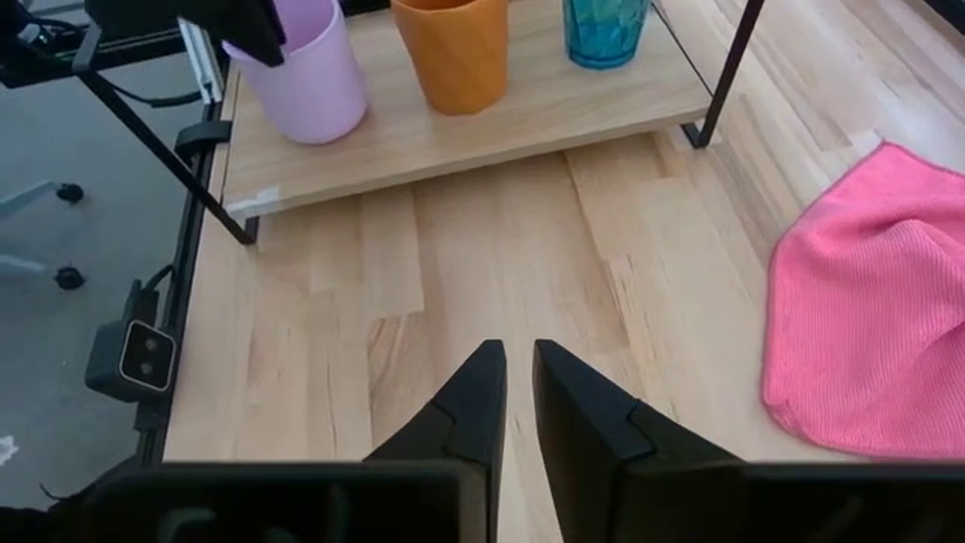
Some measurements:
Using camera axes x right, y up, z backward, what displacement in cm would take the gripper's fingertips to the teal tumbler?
(7.8, 20.8, -26.8)
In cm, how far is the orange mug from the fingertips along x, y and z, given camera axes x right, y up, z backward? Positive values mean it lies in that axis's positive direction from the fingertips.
(-2.7, 18.6, -22.3)
